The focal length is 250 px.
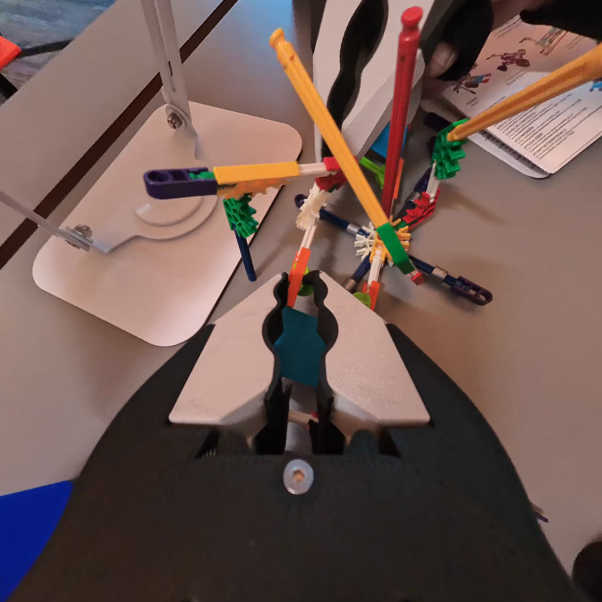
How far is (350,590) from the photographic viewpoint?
0.04 meters

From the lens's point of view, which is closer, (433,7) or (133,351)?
(433,7)

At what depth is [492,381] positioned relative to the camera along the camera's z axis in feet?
0.52

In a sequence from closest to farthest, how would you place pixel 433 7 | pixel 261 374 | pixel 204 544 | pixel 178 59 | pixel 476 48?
1. pixel 204 544
2. pixel 261 374
3. pixel 433 7
4. pixel 476 48
5. pixel 178 59

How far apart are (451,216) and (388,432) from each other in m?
0.19

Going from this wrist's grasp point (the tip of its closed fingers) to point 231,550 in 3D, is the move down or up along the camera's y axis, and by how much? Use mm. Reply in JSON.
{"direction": "down", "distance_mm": 55}

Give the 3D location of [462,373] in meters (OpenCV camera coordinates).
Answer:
(0.102, 0.046, 0.160)

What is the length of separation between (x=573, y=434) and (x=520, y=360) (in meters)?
0.04

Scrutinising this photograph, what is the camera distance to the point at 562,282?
0.567ft

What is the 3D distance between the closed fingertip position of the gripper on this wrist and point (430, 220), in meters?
0.12

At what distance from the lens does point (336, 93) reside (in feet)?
0.45

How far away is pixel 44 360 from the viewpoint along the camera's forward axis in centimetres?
18.8

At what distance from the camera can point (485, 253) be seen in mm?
184

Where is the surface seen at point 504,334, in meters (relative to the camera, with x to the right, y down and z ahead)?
(0.133, 0.022, 0.166)

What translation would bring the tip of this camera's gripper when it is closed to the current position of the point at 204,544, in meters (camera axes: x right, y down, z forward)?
(-0.016, 0.055, -0.111)

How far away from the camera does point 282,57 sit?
9.6cm

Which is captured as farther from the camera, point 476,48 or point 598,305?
point 598,305

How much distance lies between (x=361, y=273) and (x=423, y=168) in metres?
0.11

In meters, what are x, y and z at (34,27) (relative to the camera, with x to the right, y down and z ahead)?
(-2.146, -2.205, 2.035)

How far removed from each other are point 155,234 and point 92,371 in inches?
4.42

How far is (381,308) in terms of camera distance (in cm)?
17.8

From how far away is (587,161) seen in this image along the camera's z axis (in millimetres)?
201

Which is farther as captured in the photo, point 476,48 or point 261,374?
point 476,48

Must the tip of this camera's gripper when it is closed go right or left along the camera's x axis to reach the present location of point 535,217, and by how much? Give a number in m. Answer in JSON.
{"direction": "right", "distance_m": 0.177}

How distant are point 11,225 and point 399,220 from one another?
0.34 meters

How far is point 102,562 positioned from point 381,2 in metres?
0.22

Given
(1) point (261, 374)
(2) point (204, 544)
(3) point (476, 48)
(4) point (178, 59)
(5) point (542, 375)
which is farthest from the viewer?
(4) point (178, 59)
